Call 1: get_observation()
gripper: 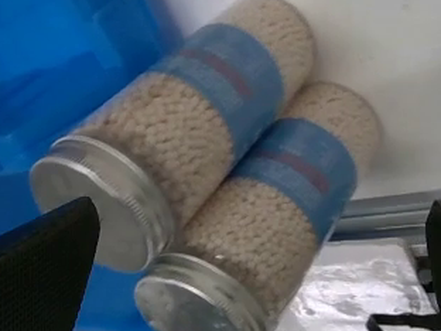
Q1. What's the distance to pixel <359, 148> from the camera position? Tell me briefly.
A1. Estimated at 281 mm.

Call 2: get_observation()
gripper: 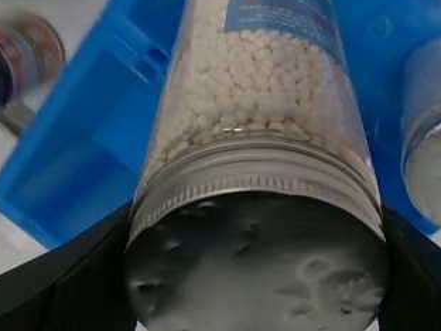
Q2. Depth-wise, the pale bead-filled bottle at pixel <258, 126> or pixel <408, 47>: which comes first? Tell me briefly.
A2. The pale bead-filled bottle at pixel <258, 126> is the nearer one.

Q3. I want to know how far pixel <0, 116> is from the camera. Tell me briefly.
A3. That's 480 mm.

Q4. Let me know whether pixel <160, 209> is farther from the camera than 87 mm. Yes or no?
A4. Yes.

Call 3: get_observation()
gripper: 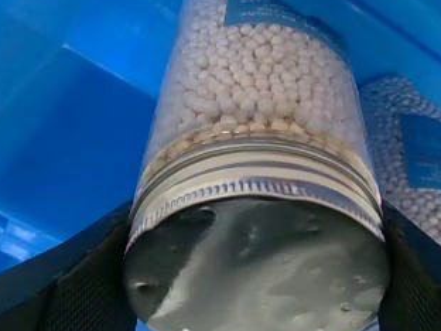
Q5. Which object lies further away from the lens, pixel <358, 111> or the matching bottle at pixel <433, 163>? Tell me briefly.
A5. The matching bottle at pixel <433, 163> is farther.

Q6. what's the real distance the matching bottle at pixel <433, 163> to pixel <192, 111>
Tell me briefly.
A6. About 120 mm.

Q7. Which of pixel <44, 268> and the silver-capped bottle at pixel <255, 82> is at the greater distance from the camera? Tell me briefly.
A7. The silver-capped bottle at pixel <255, 82> is further.

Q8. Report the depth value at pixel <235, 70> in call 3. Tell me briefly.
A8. Approximately 133 mm.

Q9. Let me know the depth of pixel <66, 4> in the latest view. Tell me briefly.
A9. Approximately 246 mm.

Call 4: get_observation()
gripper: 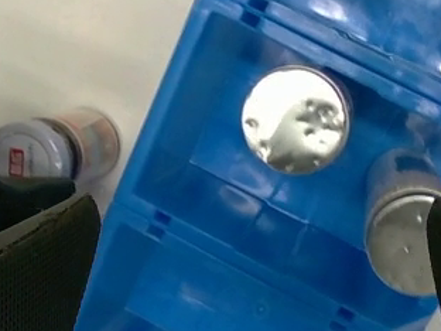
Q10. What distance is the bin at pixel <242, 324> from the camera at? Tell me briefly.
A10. 492 mm.

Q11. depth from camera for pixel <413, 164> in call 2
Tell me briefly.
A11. About 236 mm.

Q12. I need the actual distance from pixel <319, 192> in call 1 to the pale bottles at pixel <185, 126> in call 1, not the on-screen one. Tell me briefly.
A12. The distance is about 72 mm.

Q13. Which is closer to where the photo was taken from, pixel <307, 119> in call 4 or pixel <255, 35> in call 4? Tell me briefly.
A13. Should be pixel <307, 119> in call 4.

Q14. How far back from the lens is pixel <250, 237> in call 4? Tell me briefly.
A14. Pixel <250, 237> in call 4 sits about 396 mm away.

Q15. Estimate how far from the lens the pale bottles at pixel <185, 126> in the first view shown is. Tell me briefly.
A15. Somewhere near 221 mm.

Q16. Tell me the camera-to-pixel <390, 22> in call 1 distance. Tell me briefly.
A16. About 259 mm.

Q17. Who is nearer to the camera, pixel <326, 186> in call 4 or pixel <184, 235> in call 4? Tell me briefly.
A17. Should be pixel <184, 235> in call 4.

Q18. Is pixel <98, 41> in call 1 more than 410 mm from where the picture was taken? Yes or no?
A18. No.

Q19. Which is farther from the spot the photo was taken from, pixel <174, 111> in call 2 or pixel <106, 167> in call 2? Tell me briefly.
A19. I'd go with pixel <106, 167> in call 2.

